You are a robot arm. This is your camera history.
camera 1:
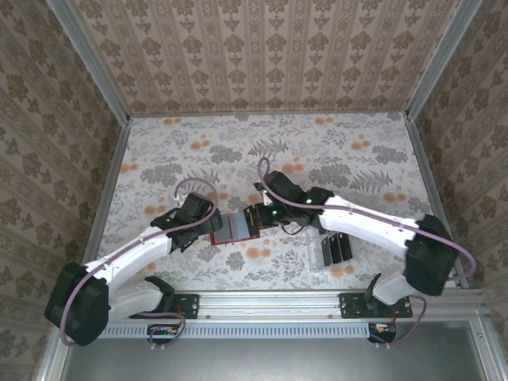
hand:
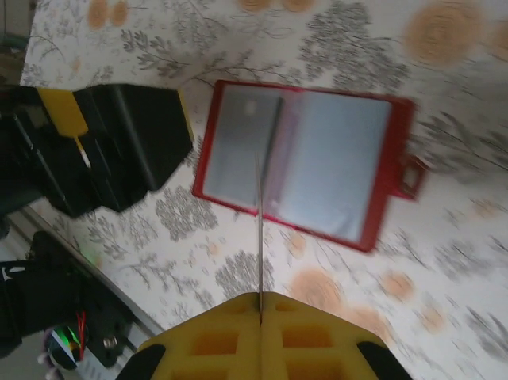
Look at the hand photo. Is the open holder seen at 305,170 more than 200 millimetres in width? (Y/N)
N.
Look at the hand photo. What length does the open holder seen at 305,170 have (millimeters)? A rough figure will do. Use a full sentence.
In real life, the open holder seen at 305,170 is about 161 millimetres long.
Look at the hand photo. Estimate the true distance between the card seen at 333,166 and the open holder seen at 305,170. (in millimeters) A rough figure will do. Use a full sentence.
From the card seen at 333,166 to the open holder seen at 305,170 it is 20 millimetres.
